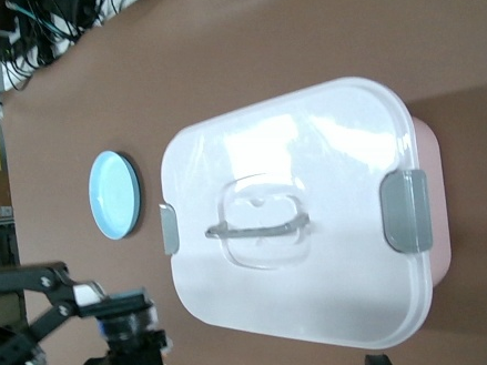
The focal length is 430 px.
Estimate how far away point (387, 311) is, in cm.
35.2
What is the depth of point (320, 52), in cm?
55.5
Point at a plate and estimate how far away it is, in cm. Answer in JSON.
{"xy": [114, 189], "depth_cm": 91.2}
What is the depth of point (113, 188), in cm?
91.1
